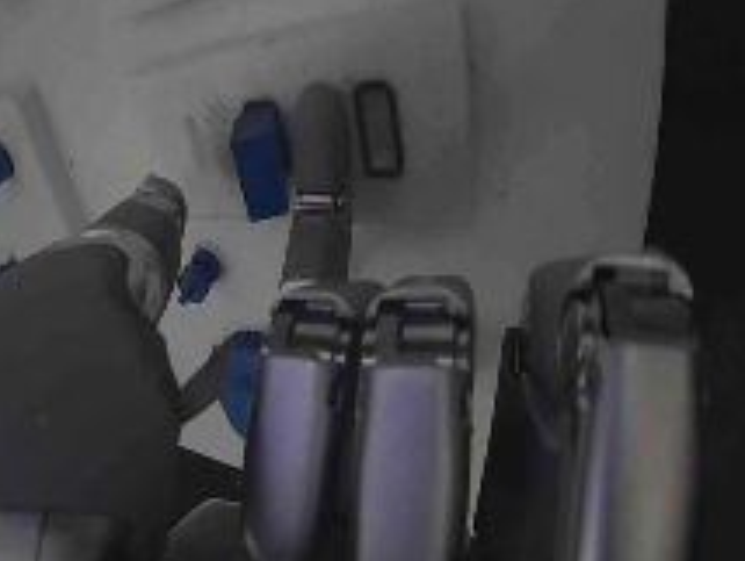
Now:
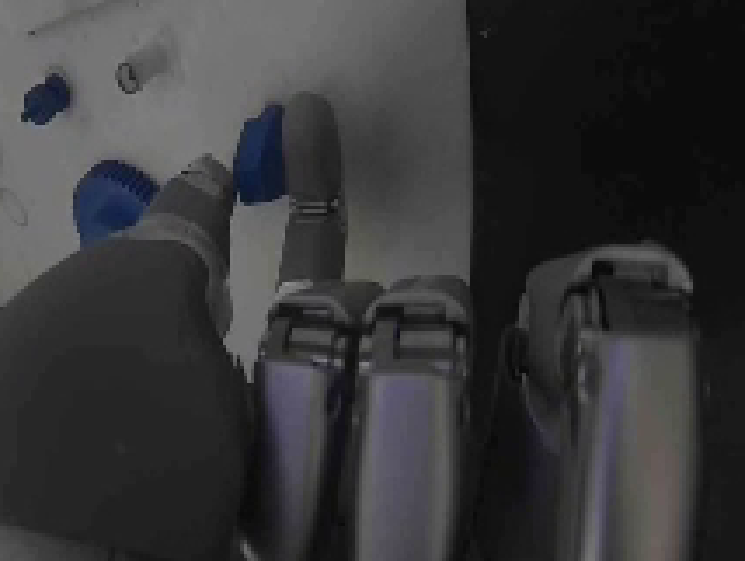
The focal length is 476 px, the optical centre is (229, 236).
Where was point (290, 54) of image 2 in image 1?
[473, 291]
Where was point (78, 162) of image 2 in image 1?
[217, 323]
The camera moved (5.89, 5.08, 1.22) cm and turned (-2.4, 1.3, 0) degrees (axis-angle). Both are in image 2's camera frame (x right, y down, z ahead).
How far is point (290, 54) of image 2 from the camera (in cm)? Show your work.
Match in image 1: (473, 291)
Lens distortion: too large to triangulate
Estimated depth ~ 13.4 cm
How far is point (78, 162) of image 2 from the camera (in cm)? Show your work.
Match in image 1: (217, 323)
Lens distortion: too large to triangulate
Estimated depth ~ 21.1 cm
